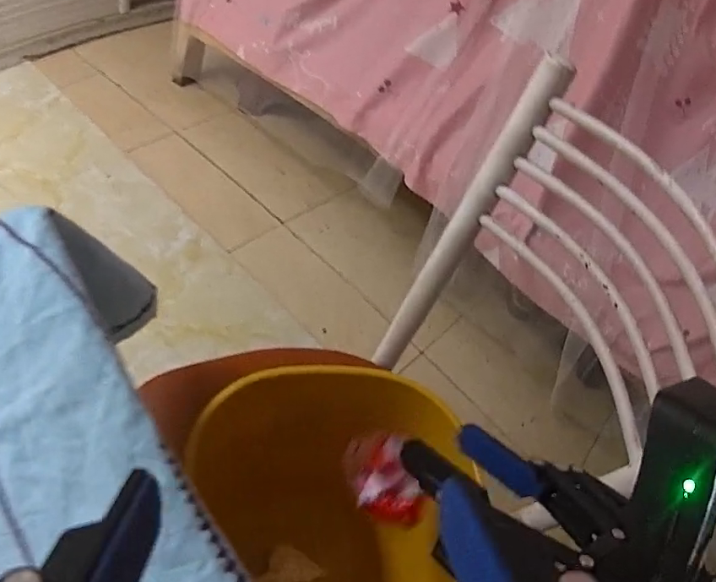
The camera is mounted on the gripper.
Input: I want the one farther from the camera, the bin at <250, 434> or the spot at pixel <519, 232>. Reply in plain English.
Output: The spot at pixel <519, 232> is deeper.
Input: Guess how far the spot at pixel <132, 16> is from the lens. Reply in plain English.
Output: Roughly 1884 mm from the viewpoint.
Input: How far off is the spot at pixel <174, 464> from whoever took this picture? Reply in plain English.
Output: About 205 mm from the camera.
